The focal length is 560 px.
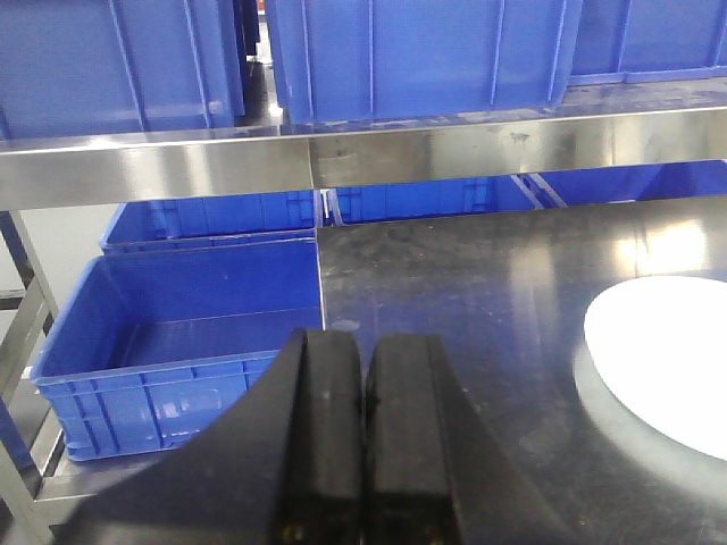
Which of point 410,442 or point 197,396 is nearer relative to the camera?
point 410,442

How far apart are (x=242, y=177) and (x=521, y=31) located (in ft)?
1.06

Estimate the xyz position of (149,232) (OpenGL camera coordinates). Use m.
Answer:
(-0.474, 0.038, -1.319)

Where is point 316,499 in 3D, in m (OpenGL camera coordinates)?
(-0.005, -0.034, -0.076)

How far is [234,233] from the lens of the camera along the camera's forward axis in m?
1.41

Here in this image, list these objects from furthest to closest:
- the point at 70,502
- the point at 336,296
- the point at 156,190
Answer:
the point at 70,502 → the point at 156,190 → the point at 336,296

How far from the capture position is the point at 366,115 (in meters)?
0.60

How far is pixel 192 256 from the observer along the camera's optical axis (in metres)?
1.08

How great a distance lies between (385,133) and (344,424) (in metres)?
0.48

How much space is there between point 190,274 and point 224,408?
0.34 m

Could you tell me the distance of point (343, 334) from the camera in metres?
0.11

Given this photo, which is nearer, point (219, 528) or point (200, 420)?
point (219, 528)

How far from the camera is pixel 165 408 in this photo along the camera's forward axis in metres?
0.83

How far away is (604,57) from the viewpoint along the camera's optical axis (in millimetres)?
703

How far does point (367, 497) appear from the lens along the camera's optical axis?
0.08 m

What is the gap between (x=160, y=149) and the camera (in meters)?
0.54

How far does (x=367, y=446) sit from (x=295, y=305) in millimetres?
1088

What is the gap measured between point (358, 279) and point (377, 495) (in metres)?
0.44

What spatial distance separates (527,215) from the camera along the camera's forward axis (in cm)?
59.5

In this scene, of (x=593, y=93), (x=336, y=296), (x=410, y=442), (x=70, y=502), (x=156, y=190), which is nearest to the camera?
(x=410, y=442)

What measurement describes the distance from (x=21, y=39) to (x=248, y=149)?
22.9 centimetres

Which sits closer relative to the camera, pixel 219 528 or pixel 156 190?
pixel 219 528

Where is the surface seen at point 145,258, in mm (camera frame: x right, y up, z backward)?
(-391, -19, -1071)
